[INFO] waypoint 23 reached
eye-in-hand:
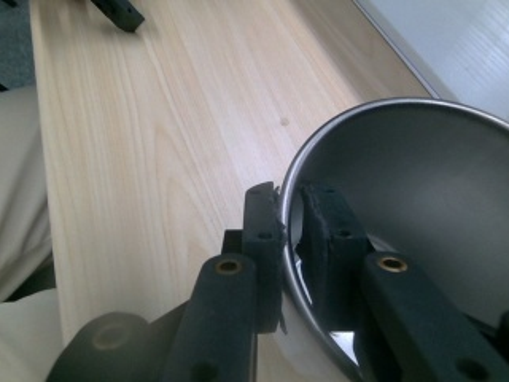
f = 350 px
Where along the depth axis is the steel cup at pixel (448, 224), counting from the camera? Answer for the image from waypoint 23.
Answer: 15.3 centimetres
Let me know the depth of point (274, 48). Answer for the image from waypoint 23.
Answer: 26.1 centimetres
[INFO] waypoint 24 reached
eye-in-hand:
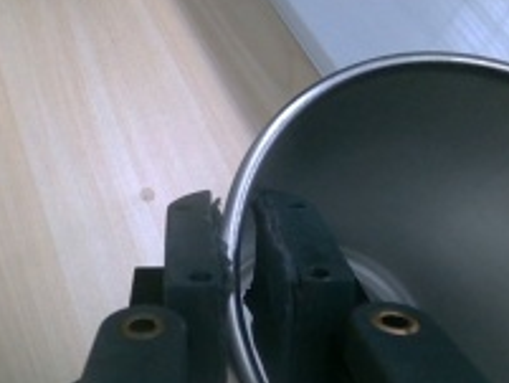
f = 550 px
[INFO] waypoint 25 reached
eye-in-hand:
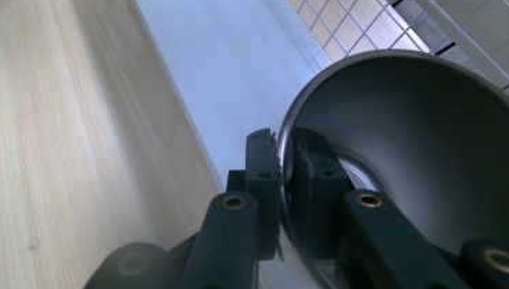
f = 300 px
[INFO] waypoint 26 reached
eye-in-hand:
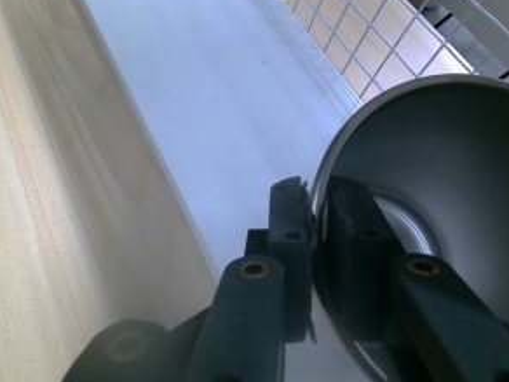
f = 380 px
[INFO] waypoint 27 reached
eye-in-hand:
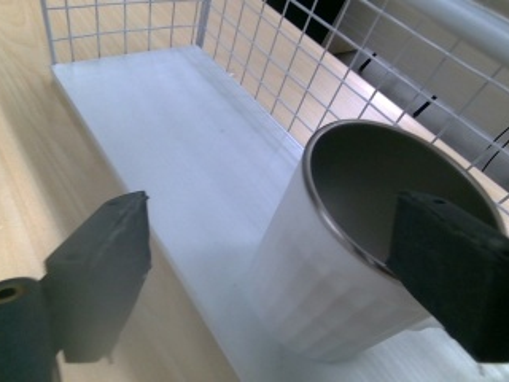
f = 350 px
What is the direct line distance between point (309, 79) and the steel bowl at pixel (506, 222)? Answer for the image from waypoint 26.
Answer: 16.5 centimetres
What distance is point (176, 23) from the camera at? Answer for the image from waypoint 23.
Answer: 27.5 centimetres
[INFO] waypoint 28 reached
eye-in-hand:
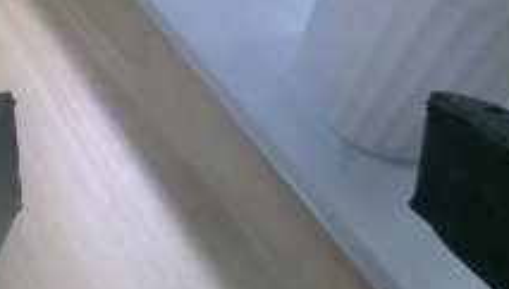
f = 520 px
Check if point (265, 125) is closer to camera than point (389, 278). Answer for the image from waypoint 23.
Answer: nope
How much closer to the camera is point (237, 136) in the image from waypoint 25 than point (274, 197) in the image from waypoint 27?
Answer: 4.4 centimetres
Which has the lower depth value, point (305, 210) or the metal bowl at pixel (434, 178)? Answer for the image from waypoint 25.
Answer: point (305, 210)
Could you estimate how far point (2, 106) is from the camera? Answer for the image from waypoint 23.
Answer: 32.9 centimetres
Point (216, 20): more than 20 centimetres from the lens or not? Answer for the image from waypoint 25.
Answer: yep
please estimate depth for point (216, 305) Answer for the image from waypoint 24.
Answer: 7.8 centimetres
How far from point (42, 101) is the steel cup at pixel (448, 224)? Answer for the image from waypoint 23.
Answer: 25.5 centimetres
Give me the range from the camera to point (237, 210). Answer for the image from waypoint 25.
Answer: 6.8 centimetres
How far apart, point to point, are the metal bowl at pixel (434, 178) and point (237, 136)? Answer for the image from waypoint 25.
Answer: 12.2 centimetres
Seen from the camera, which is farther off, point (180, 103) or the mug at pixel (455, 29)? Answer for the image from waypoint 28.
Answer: point (180, 103)
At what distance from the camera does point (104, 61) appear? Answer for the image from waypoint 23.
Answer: 25.3 centimetres
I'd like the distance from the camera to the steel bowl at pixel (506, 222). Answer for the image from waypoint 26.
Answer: 14.8 centimetres
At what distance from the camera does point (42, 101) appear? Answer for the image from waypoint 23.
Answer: 23.4 centimetres
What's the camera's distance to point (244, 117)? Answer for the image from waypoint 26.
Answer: 23.2 centimetres
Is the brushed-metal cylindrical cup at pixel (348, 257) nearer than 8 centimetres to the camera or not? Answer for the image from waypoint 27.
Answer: nope
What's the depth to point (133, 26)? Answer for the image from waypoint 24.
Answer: 27.8 centimetres
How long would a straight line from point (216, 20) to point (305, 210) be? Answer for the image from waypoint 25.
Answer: 23.0 centimetres
